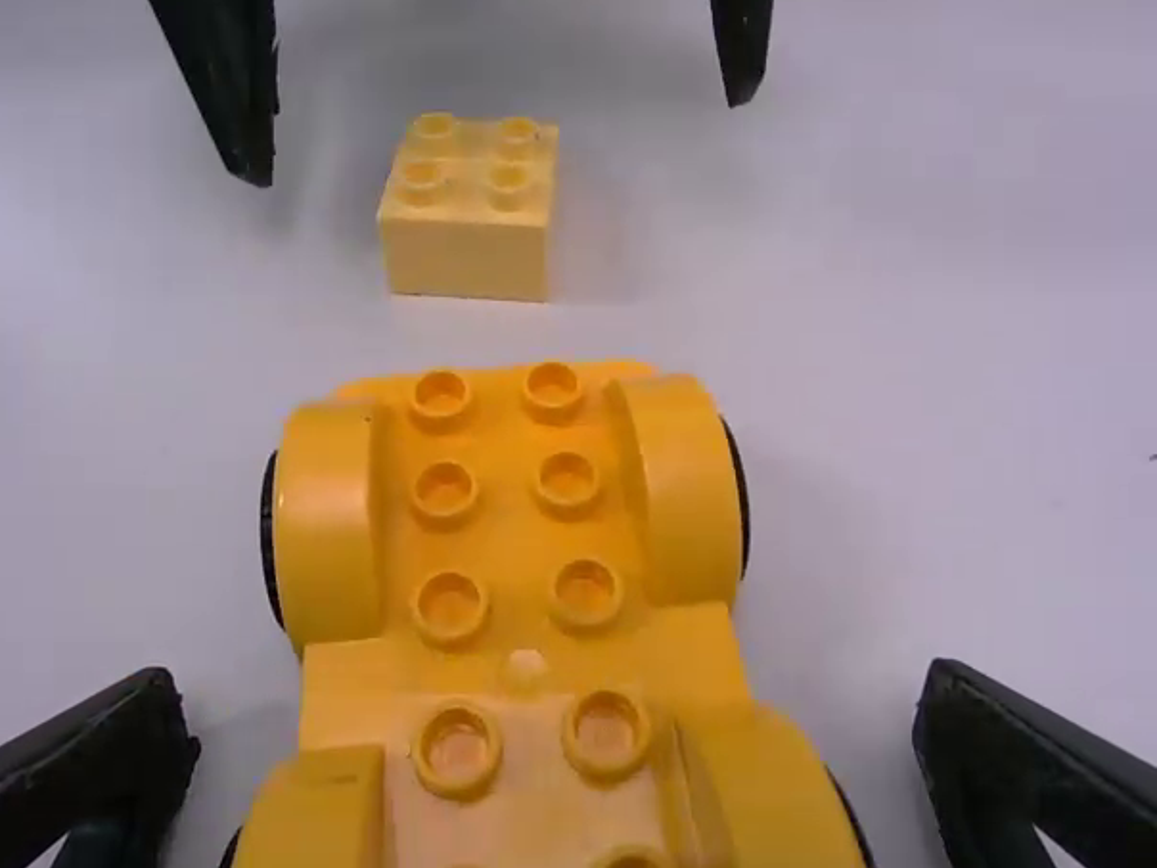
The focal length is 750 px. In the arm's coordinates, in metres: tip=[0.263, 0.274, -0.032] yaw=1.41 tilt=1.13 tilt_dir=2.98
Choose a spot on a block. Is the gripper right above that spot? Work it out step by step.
Block: pixel (464, 211)
Where the gripper would land: (551, 707)
Error right in the image ≈ -0.016 m
Error up in the image ≈ 0.087 m
Image right, in the arm's axes = (cos(yaw), sin(yaw)) = (cos(1.41), sin(1.41)) = (0.160, 0.987)
Image up, in the arm's axes = (-sin(yaw), cos(yaw)) = (-0.987, 0.160)
Move = error right * image right + error up * image up = -0.016 * (0.160, 0.987) + 0.087 * (-0.987, 0.160) = (-0.088, -0.002) m
New position = tip + move = (0.263, 0.274) + (-0.088, -0.002) = (0.175, 0.272) m
Distance to move = sqrt((-0.088)^2 + (-0.002)^2) = 0.088 m
Lined up (within 0.02 m)? 0.088 >= 0.02, so no
